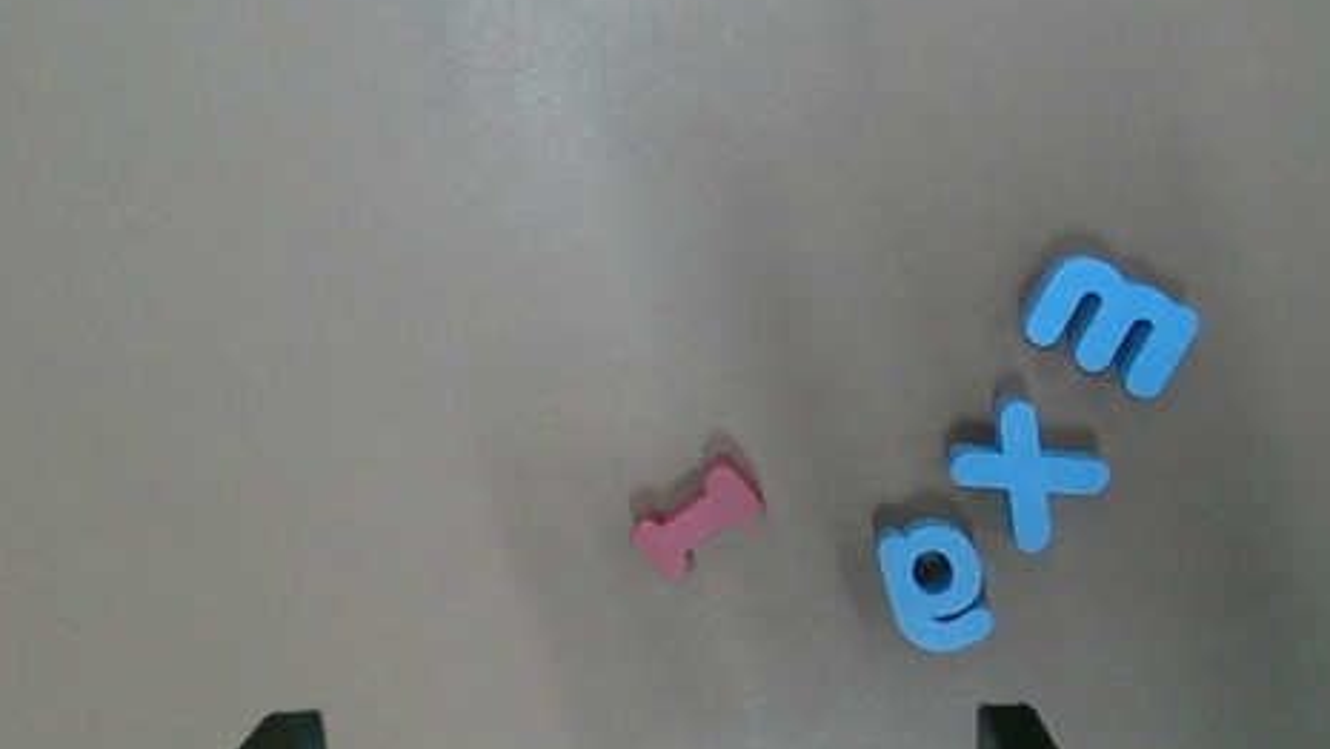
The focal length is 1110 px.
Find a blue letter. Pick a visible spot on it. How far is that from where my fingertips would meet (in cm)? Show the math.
Where the fingertips would meet: pixel (653, 728), depth ~ 16.4 cm
Blue letter: pixel (1136, 327), depth ~ 26.7 cm
Forward = object depth - fingertip depth = 26.7 - 16.4 = 10.3 cm
Right of the fingertips ~ 11.0 cm
Down from the fingertips ~ -5.9 cm
Straight-line distance = sqrt(forward**2 + right**2 + down**2) = sqrt(10.3**2 + 11.0**2 + (-5.9)**2) = 16.2 cm
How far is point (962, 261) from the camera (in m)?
0.27
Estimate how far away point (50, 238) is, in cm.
27.1
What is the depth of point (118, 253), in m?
0.27
